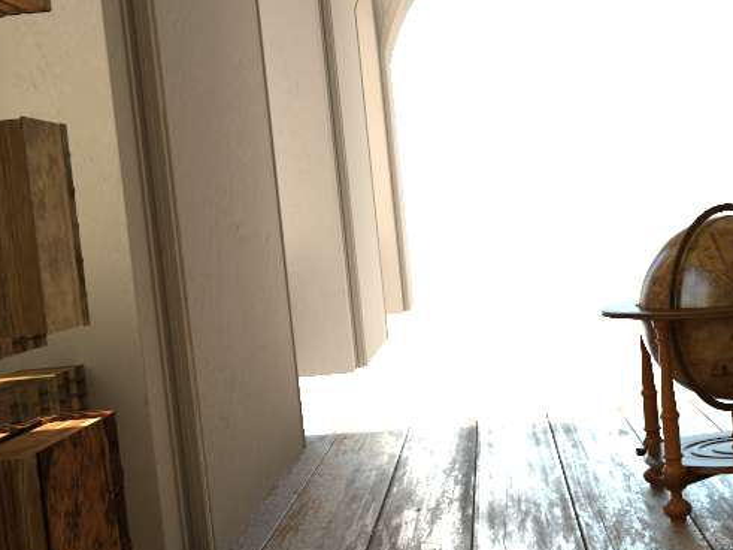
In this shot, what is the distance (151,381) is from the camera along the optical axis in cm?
584

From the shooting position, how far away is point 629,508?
6.39 meters

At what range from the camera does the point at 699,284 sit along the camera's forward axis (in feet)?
19.7

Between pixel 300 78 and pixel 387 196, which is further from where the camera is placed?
pixel 387 196

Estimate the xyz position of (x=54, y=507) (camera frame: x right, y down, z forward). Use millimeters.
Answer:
(-368, 276, 1595)

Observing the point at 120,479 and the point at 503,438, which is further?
the point at 503,438

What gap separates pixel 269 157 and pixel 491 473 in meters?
2.78

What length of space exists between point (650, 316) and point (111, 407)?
2.42m

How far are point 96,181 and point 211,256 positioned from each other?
4.08ft

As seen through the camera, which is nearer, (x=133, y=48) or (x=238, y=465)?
(x=133, y=48)

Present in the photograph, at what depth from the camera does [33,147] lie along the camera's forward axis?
1.67 m

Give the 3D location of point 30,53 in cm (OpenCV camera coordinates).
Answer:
(-140, -93, 573)

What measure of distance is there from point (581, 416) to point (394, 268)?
1218 cm

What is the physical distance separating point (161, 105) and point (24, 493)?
15.5ft

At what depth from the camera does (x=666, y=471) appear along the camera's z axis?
601 cm

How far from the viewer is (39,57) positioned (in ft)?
18.8

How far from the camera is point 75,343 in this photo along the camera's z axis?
5.78 meters

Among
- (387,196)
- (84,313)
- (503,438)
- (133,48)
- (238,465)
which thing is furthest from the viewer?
(387,196)

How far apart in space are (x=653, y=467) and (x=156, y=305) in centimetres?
246

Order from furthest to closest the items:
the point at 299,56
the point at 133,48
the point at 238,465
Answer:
the point at 299,56 → the point at 238,465 → the point at 133,48

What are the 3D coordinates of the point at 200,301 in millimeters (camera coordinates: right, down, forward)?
(-803, 130, 6548)

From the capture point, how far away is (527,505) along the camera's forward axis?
6.68 metres

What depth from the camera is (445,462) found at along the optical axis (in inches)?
320
